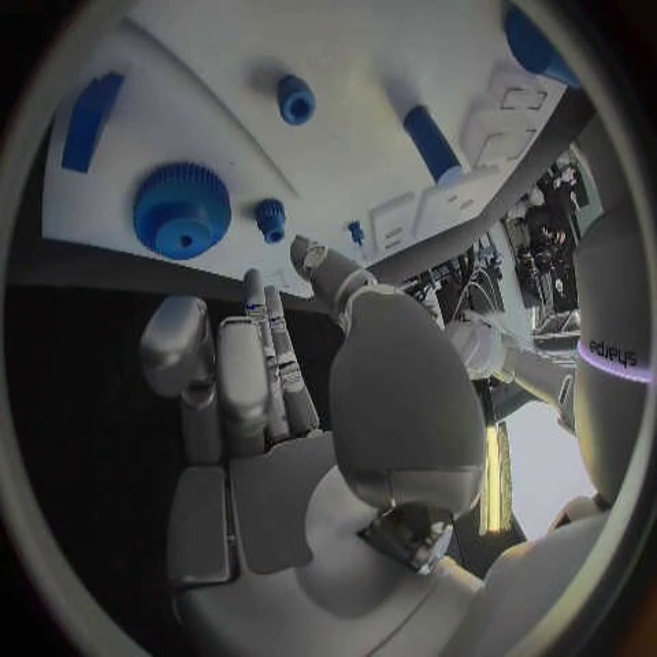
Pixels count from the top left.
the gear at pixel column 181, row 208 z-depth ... 0.07 meters
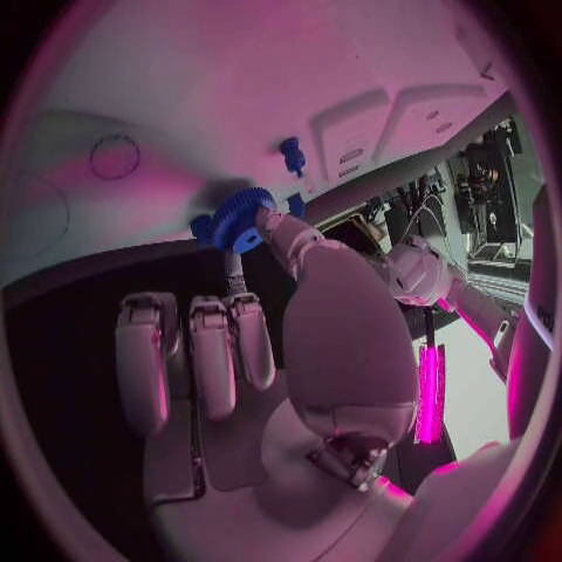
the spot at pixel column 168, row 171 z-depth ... 0.07 meters
